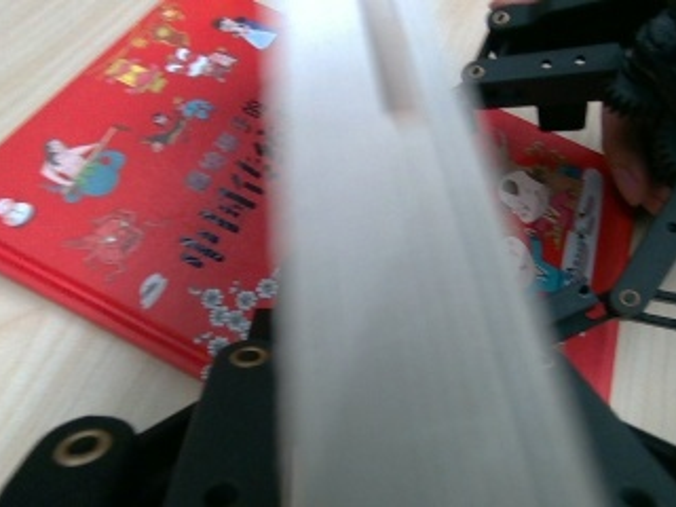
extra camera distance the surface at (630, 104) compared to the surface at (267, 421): 0.09 m
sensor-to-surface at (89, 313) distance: 0.15 m
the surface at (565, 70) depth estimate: 0.15 m
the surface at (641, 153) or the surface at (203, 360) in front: The surface at (203, 360)
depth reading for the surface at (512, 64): 0.16 m
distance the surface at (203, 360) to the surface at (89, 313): 0.04 m
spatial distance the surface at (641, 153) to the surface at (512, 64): 0.06 m
